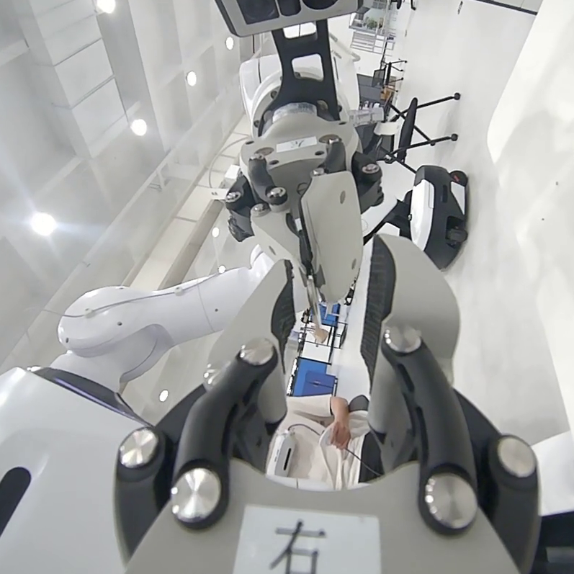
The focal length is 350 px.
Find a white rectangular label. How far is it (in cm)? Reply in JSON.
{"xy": [289, 552], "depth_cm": 5.1}
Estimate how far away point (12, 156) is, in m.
3.022
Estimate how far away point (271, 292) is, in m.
0.106
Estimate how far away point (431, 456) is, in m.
0.062
